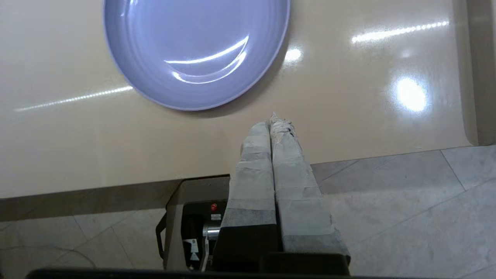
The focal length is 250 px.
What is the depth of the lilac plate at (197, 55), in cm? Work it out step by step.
Real size ≈ 18.3 cm
Edges: (111, 55), (276, 55)
Size in pixels = 276 - 111 = 165 px
Depth = focal length * real size / size in pixels = 250 * 18.3 / 165 = 27.7 cm
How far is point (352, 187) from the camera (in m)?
1.11
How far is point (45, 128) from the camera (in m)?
0.33
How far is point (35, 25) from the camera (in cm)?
32.1
